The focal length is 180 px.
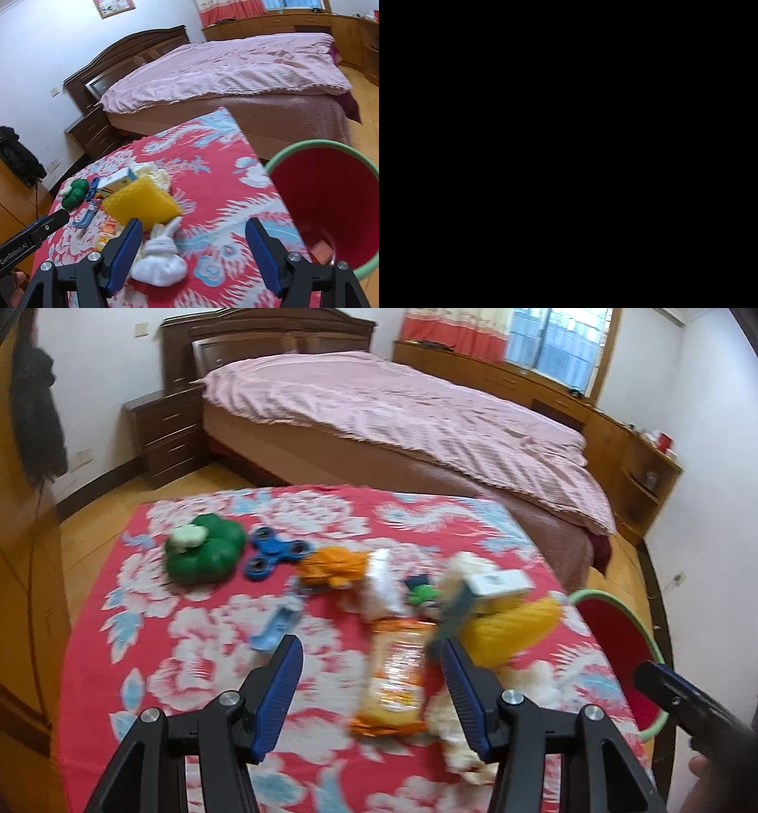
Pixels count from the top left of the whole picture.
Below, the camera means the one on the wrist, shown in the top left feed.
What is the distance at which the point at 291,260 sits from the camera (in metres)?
0.06

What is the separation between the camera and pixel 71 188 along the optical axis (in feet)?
1.23

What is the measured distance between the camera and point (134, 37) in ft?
6.67

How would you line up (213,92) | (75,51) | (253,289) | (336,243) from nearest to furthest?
(253,289) → (336,243) → (213,92) → (75,51)

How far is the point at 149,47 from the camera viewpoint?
7.323 feet

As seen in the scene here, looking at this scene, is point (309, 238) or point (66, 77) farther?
point (66, 77)

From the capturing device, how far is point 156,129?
1.28 m

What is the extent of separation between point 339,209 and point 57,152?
230.2 cm

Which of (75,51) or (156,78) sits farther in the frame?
(75,51)

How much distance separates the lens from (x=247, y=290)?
0.14m

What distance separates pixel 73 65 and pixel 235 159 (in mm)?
2209

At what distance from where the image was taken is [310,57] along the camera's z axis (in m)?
0.58

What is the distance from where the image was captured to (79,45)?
1.59 m

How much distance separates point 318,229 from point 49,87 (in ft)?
7.79

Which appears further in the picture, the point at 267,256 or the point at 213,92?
the point at 213,92

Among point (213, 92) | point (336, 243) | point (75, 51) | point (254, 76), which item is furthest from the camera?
point (75, 51)

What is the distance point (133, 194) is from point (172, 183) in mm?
112

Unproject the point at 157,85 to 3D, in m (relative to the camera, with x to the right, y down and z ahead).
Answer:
(-0.222, -0.478, 1.195)

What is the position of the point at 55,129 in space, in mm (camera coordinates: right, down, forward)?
(-1495, -319, 1614)

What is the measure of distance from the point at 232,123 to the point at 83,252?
1.275ft

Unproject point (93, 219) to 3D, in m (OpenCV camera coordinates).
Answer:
(-0.194, 0.124, 0.309)

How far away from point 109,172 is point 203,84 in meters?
0.65

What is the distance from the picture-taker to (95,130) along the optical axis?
1.67 m
